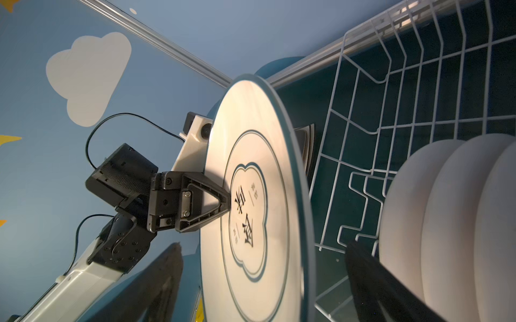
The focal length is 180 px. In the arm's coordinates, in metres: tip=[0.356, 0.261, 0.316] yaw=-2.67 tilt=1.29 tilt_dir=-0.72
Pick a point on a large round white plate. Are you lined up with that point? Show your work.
Large round white plate: pixel (257, 244)
Where the gripper would land if lowered straight down: (275, 252)
Gap right in the image ≈ -0.024 m
Gap up in the image ≈ 0.008 m
Image right, in the arm's axes = (cos(yaw), sin(yaw)) = (cos(-2.67), sin(-2.67)) = (-0.891, -0.454)
Image up, in the arm's axes = (-sin(yaw), cos(yaw)) = (0.454, -0.891)
Move = gap right · image right + gap up · image up = -0.024 · (-0.891, -0.454) + 0.008 · (0.454, -0.891) = (0.025, 0.004) m
Goal = tip + move = (0.356, 0.261) + (0.025, 0.004) = (0.381, 0.265) m
Length of the move = √(0.025² + 0.004²) = 0.025 m
Lined up (within 0.02 m)? 0.025 ≥ 0.02, so no
